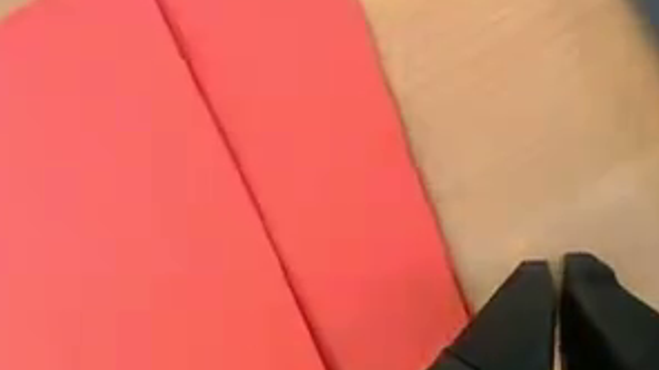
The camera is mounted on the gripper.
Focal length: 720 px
What's the range from the camera to the surface at (379, 143)? 108 millimetres
is the surface at (130, 357) nearer to camera compared to the surface at (577, 65) no
What depth would a depth sensor at the camera report for the surface at (613, 252)? 93 millimetres
